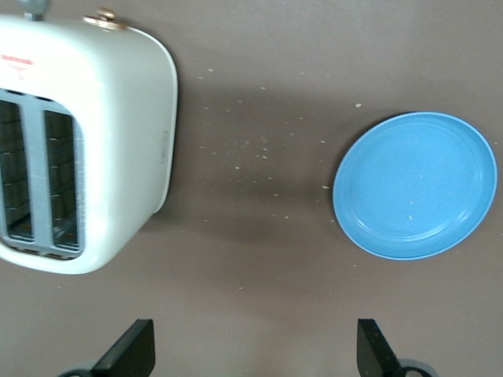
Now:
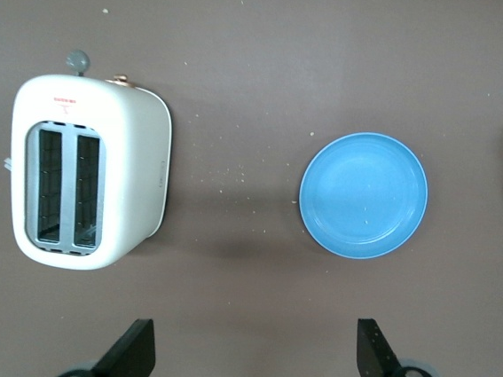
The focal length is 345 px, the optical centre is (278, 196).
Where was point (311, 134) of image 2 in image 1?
[357, 105]
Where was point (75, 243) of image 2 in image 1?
[55, 244]
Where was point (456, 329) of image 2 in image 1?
[490, 335]
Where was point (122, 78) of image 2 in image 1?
[108, 15]
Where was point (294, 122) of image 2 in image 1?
[337, 88]
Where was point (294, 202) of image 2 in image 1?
[325, 188]
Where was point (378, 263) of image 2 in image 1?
[415, 261]
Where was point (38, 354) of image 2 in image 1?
[38, 318]
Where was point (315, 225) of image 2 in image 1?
[348, 217]
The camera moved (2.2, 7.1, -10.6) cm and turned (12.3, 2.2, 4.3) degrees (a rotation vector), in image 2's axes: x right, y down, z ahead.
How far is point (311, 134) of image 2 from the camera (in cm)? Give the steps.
Same point in image 1: (357, 105)
Lens distortion: small
Corrected for the turn = (357, 105) rotated by (-12.3, -2.2, -4.3) degrees = (337, 177)
Disparity in y = 177 - 134 = 43 px
Pixels from centre = 177 - 196 = -19 px
Depth = (focal length × move down - pixels from centre × move ahead) / disparity = (345 × 7.1 - (-19) × (-10.6)) / 43 = (2449.5 - 201.4) / 43 = 2248.1 / 43 = 52.3 cm
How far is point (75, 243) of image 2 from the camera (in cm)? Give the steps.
Same point in image 1: (55, 244)
Lens distortion: small
Corrected for the turn = (55, 244) rotated by (-12.3, -2.2, -4.3) degrees = (29, 345)
Disparity in y = 345 - 243 = 102 px
Pixels from centre = 345 - 196 = 149 px
Depth = (focal length × move down - pixels from centre × move ahead) / disparity = (345 × 7.1 - 149 × (-10.6)) / 102 = (2449.5 - (-1579.4)) / 102 = 4028.9 / 102 = 39.5 cm
